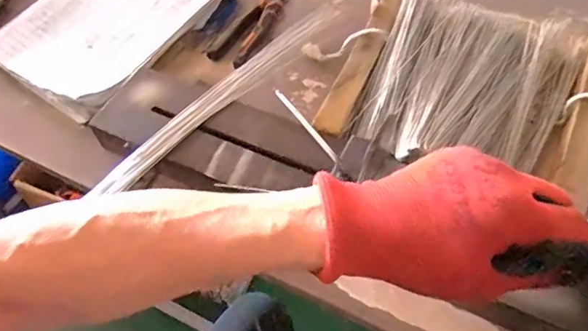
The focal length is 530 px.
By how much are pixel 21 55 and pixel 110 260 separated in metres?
0.494

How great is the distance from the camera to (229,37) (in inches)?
27.37

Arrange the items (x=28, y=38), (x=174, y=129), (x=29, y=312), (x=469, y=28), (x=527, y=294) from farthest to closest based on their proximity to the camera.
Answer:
(x=28, y=38)
(x=469, y=28)
(x=174, y=129)
(x=527, y=294)
(x=29, y=312)

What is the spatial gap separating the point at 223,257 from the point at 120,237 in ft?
0.198

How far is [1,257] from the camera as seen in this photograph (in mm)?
292

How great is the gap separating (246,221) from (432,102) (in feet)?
1.060

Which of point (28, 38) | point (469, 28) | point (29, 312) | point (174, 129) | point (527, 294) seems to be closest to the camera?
point (29, 312)

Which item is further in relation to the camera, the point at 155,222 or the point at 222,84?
the point at 222,84

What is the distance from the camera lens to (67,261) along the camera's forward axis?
295mm

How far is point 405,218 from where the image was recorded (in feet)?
0.911

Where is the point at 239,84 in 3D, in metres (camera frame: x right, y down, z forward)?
(-0.063, -0.093, 0.597)

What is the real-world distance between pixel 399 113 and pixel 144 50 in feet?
1.098

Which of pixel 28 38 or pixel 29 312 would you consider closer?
pixel 29 312

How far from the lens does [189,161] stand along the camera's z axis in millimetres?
547

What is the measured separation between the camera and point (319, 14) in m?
0.677

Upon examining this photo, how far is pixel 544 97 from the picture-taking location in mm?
592

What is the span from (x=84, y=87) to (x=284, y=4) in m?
0.290

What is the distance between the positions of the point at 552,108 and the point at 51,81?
23.45 inches

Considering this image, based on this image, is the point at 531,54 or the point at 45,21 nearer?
the point at 531,54

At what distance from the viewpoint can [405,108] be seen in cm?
55.9

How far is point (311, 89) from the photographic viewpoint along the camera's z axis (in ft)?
2.132

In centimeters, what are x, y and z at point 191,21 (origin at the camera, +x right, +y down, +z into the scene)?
(-13.5, -19.0, 68.5)

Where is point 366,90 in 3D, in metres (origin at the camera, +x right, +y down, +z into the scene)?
(0.079, -0.082, 0.579)
